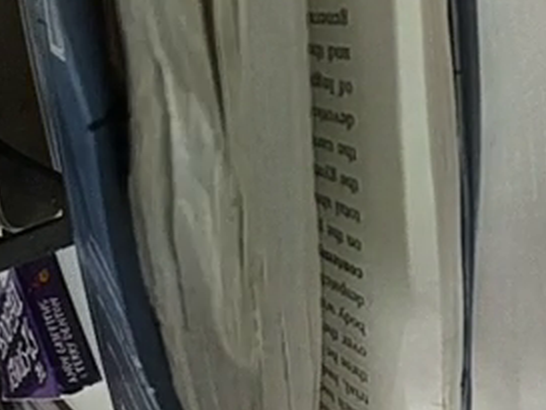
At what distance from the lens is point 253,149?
76 mm

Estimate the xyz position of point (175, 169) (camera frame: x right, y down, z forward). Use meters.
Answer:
(-0.010, -0.004, 0.072)

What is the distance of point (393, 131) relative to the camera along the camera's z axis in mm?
89

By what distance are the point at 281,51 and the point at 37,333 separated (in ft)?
0.857

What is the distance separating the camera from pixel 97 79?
0.072 m

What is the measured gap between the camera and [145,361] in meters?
0.079

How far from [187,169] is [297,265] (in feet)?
0.062

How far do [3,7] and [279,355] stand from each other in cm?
22.2

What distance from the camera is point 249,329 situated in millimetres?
79

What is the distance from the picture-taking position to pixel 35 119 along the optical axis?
25.8cm

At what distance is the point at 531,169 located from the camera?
0.087m

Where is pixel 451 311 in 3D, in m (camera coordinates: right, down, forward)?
(0.025, 0.015, 0.096)

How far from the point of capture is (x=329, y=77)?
0.311ft

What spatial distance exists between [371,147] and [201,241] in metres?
0.030

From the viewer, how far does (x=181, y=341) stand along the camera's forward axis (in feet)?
0.249

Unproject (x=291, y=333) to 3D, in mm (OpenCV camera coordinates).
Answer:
(2, 15, 83)
